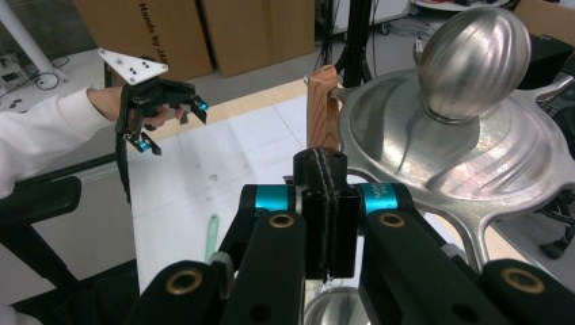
The distance between the lens and pixel <110, 301> is 0.579 meters.
The estimated distance from pixel <110, 301> to pixel <536, 252> is 1.376 meters.
Depth comparison of pixel <195, 22> and pixel <517, 244>: the farther is pixel <195, 22>.
The range from the camera to pixel <206, 23> is 1.823 meters.
Of pixel <536, 252> and pixel <360, 34>, the one with the larger depth is pixel <360, 34>.
